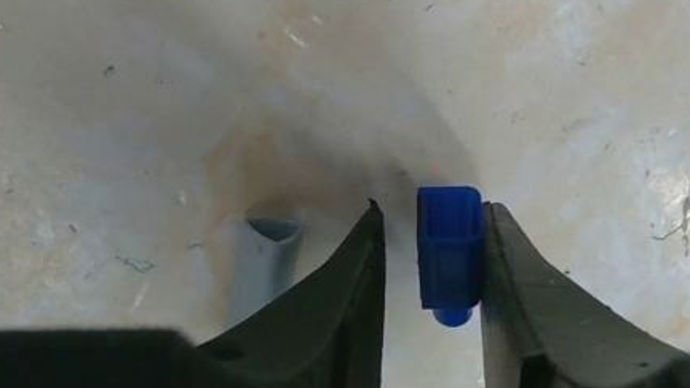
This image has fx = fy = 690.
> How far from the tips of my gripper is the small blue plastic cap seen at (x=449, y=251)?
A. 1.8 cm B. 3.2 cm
A. 1.8 cm
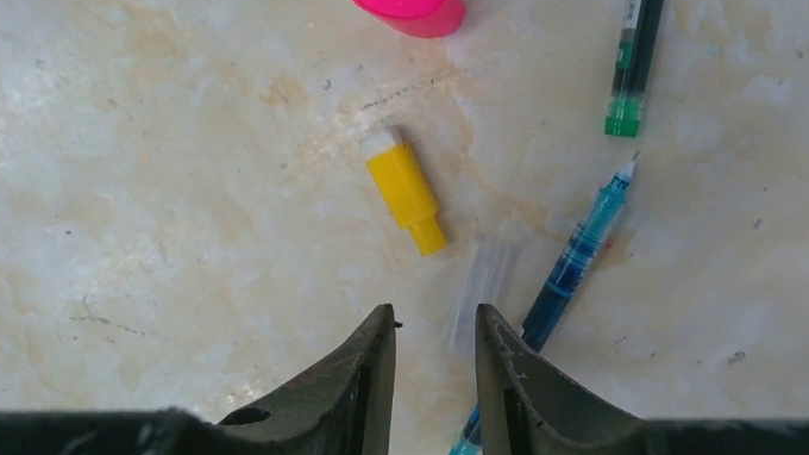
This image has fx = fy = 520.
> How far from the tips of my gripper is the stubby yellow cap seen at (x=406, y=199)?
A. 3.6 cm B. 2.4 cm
A. 3.6 cm
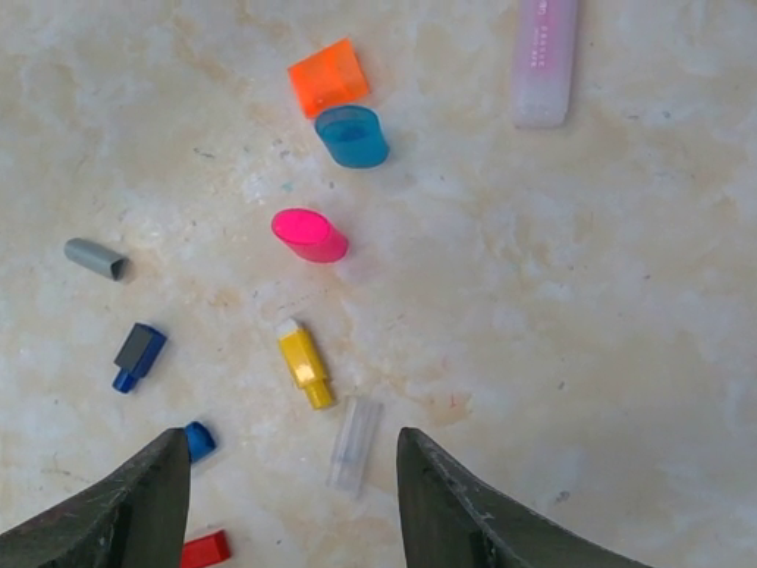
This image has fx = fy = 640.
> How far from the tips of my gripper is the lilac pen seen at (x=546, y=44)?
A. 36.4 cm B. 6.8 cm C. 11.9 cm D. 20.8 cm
D. 20.8 cm
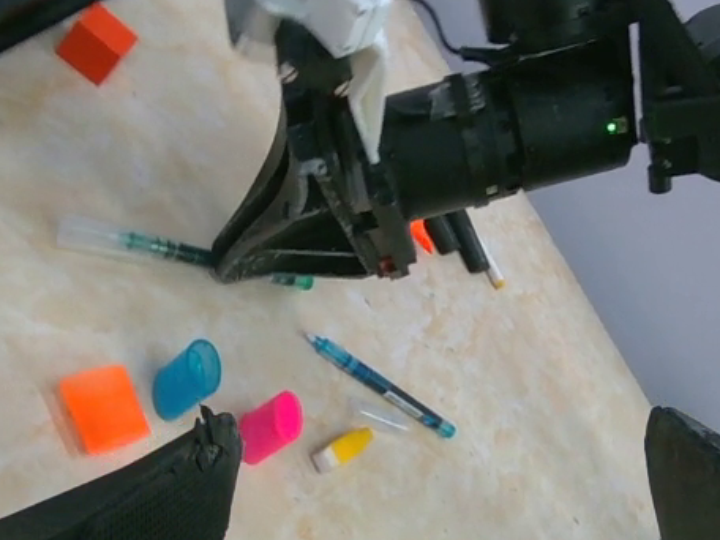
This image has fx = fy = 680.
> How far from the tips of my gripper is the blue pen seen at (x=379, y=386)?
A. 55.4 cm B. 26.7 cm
B. 26.7 cm
